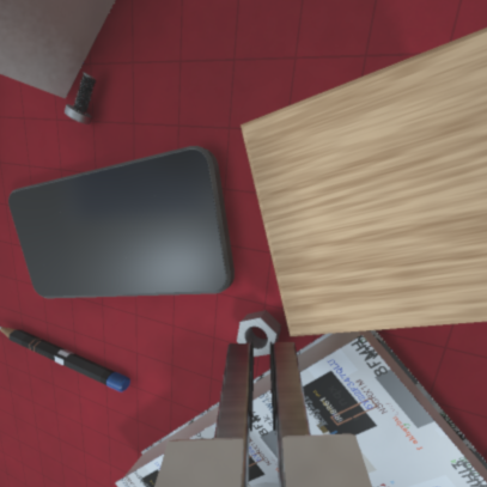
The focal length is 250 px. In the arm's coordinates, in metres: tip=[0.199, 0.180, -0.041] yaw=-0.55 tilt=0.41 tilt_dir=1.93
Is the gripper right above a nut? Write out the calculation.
Nut: at (265, 323)
Going straight down, the gripper lands at: (272, 332)
Error right in the picture ≈ -0.003 m
Error up in the picture ≈ 0.004 m
Picture right, in the arm's axes = (cos(yaw), sin(yaw)) = (cos(-0.55), sin(-0.55)) = (0.853, -0.523)
Picture up, in the arm's axes = (-sin(yaw), cos(yaw)) = (0.523, 0.853)
Move = error right * picture right + error up * picture up = -0.003 * (0.853, -0.523) + 0.004 * (0.523, 0.853) = (0.000, 0.005) m
New position = tip + move = (0.199, 0.180) + (0.000, 0.005) = (0.199, 0.185) m
Distance to move = sqrt(0.000^2 + 0.005^2) = 0.005 m
Lined up (within 0.02 m)? 0.005 < 0.02, so yes
